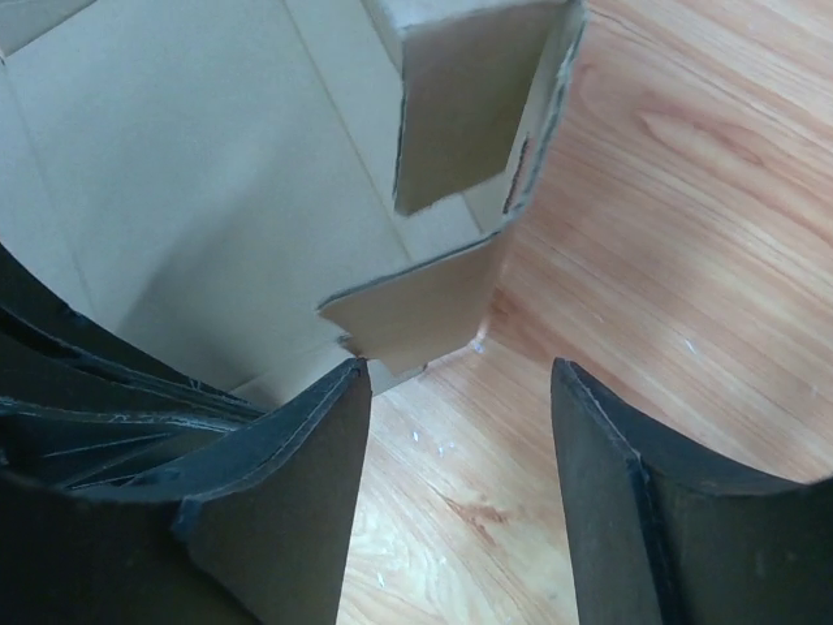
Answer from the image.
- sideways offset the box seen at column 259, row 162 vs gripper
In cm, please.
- 8 centimeters left
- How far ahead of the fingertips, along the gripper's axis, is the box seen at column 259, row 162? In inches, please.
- approx. 4 inches
